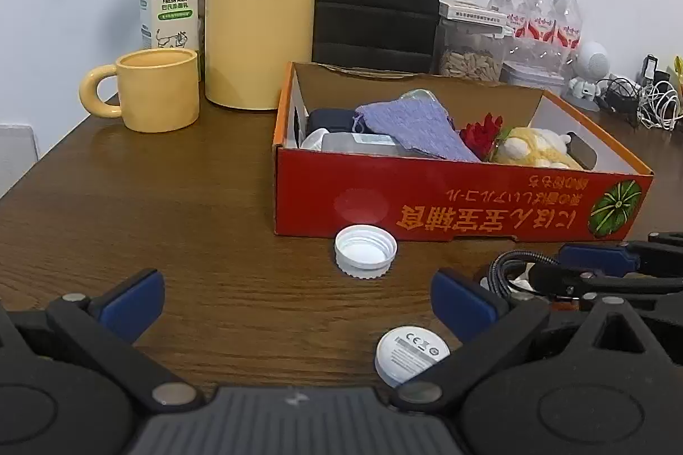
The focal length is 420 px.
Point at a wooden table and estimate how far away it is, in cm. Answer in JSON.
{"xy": [144, 198], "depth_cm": 33.5}
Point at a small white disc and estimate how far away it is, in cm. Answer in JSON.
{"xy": [411, 353], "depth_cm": 20.0}
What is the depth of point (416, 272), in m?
0.271
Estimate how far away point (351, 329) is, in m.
0.227
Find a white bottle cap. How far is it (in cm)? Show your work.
Location: (366, 249)
Edges: (334, 252), (397, 252)
Apparent span = 397 - 334 = 63 px
True span ≈ 4.2 cm
Distance from the camera = focal length * true span / apparent span = 420 * 4.2 / 63 = 28.0 cm
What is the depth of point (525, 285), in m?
0.239
